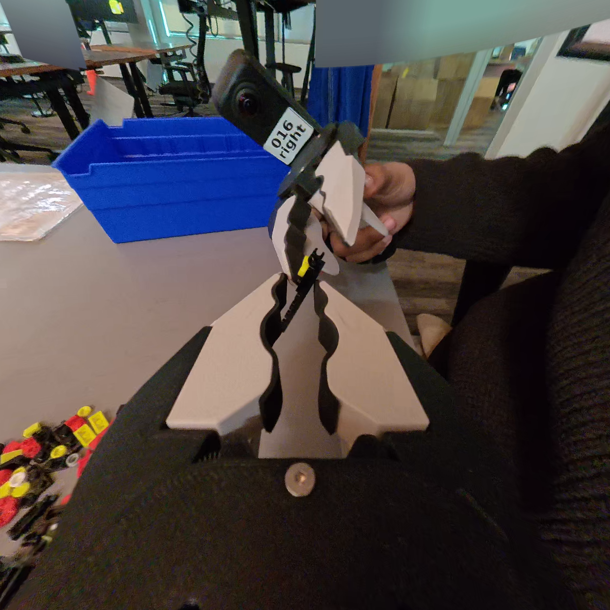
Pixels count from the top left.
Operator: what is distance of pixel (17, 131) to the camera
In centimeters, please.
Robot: I'd say 277.7 cm.
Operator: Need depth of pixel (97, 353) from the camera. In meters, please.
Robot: Looks like 0.232 m.
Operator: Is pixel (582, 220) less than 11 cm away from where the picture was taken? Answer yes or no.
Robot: No
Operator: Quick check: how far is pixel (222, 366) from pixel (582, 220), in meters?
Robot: I get 0.356 m.
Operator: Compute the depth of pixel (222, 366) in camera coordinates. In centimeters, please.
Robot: 8.0 cm.
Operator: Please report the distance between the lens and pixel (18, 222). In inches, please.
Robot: That's 14.6 in.
